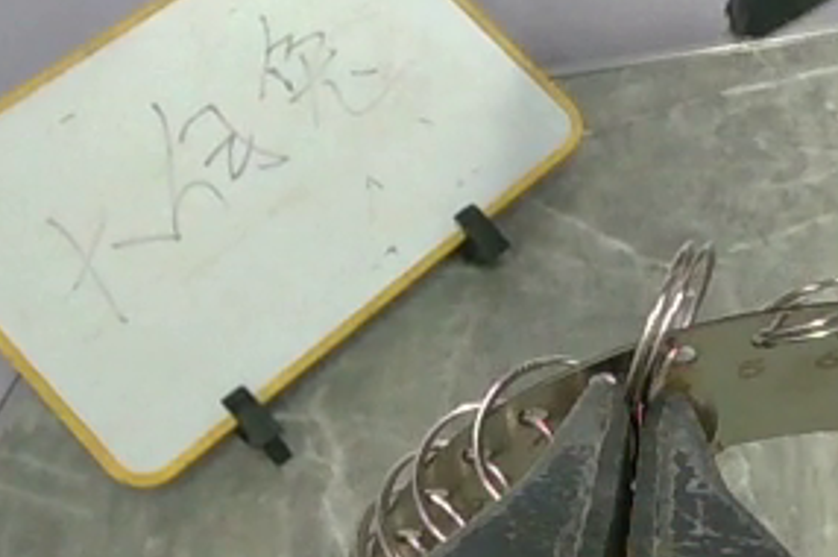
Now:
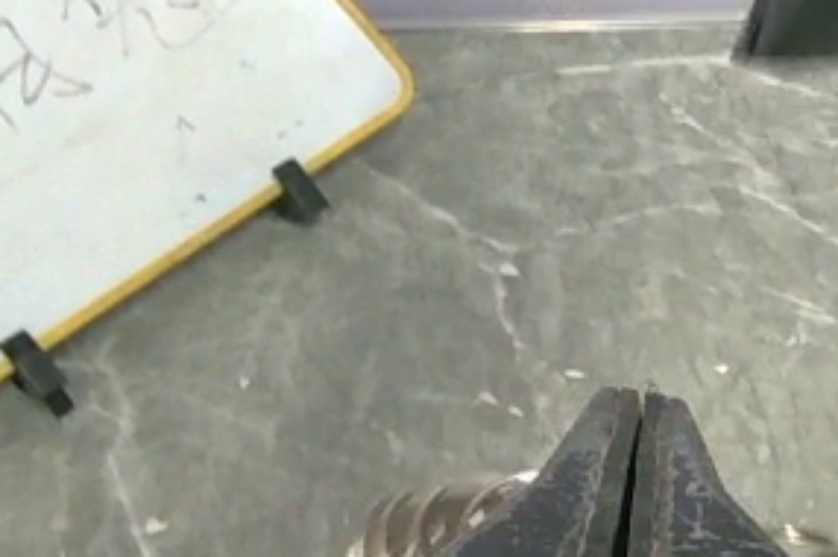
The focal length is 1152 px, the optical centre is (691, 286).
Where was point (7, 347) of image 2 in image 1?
[229, 402]
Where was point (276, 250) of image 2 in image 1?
[465, 293]
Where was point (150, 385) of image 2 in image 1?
[357, 430]
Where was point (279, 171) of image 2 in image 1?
[461, 217]
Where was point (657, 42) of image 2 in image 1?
[821, 52]
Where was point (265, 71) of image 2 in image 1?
[442, 125]
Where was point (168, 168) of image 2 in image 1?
[361, 225]
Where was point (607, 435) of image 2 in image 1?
on the gripper
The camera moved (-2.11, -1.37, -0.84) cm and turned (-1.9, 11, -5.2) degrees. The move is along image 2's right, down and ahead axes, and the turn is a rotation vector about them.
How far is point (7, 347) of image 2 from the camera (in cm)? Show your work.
Match in image 1: (229, 402)
Lens distortion: too large to triangulate
Estimated depth ≈ 50.0 cm
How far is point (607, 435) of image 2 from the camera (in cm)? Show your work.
Match in image 1: it moves with the camera, so can't triangulate
Estimated depth ≈ 12.5 cm
